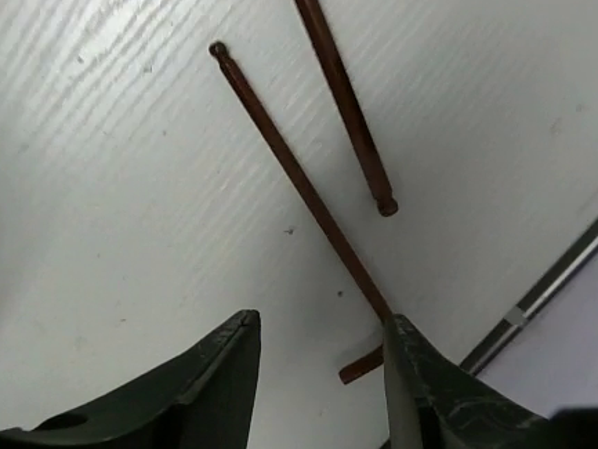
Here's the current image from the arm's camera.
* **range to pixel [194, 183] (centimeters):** 21.1
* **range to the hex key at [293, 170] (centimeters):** 21.0
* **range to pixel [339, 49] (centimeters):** 20.1
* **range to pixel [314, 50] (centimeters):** 20.0
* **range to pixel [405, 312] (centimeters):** 23.3
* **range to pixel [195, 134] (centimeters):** 20.6
